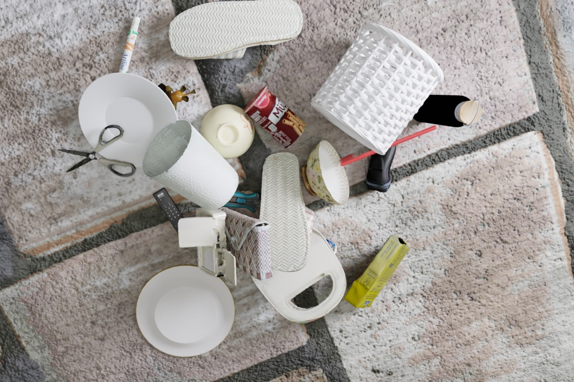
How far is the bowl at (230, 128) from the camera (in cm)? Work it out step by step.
Opposite edges: (210, 109), (247, 150)
Actual span across the view ≈ 11.5 cm
Apparent span = √((247 − 210)² + (150 − 109)²) = 55 px
Focal length ≈ 510 px
Depth = focal length × actual span ÷ apparent span = 510 × 11.5 ÷ 55 = 106.6 cm
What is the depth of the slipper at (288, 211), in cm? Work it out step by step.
Opposite edges: (271, 154), (295, 271)
Actual span across the view ≈ 25.5 cm
Apparent span = √((295 − 271)² + (271 − 154)²) = 119 px
Depth = focal length × actual span ÷ apparent span = 510 × 25.5 ÷ 119 = 109.3 cm
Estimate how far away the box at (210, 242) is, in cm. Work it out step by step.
Opposite edges: (217, 209), (233, 285)
Actual span across the view ≈ 16.1 cm
Apparent span = √((233 − 217)² + (285 − 209)²) = 78 px
Depth = focal length × actual span ÷ apparent span = 510 × 16.1 ÷ 78 = 105.3 cm
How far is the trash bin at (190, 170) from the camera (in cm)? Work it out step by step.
Opposite edges: (155, 136), (224, 205)
Actual span across the view ≈ 19.8 cm
Apparent span = √((224 − 155)² + (205 − 136)²) = 98 px
Depth = focal length × actual span ÷ apparent span = 510 × 19.8 ÷ 98 = 103.0 cm
